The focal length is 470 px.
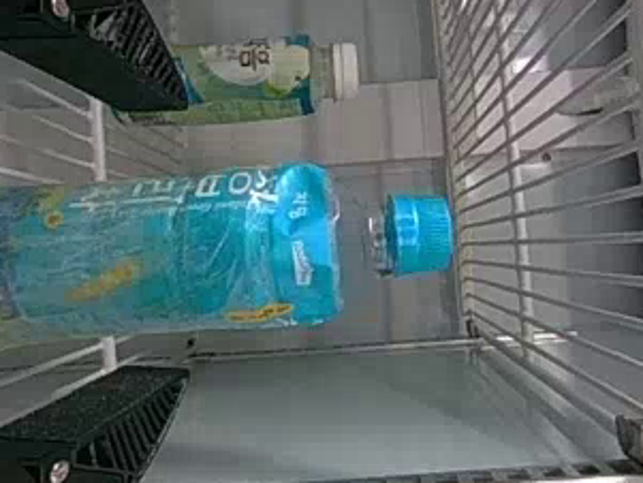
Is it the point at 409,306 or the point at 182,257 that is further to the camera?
the point at 409,306

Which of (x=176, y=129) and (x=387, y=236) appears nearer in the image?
(x=387, y=236)

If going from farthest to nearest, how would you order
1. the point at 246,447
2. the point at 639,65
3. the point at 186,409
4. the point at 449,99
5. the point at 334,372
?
the point at 449,99 → the point at 334,372 → the point at 186,409 → the point at 246,447 → the point at 639,65

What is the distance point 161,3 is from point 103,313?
0.43m

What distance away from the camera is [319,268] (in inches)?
6.37

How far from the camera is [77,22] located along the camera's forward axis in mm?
127

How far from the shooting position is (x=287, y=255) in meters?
0.16

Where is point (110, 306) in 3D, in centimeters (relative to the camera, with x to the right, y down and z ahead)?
(-7.3, 2.3, 16.7)

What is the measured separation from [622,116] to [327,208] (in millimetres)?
436

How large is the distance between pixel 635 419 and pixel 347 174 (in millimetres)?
361

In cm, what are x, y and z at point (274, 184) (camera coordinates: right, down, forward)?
(-1.6, -2.0, 16.4)

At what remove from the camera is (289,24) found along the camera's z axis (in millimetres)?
506

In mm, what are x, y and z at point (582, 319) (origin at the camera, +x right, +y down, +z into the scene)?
(274, 82, 467)

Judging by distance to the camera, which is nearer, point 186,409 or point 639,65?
point 639,65

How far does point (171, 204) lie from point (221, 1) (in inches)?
17.13

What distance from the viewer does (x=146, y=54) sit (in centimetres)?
15.9

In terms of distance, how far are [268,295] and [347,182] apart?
0.35m

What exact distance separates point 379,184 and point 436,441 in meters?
0.31

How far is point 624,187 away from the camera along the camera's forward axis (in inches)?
18.13

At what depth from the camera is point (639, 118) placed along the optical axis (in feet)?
0.50

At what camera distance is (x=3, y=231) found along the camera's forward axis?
0.551 ft

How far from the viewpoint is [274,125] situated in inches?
19.35

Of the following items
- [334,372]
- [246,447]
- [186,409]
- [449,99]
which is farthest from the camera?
[449,99]
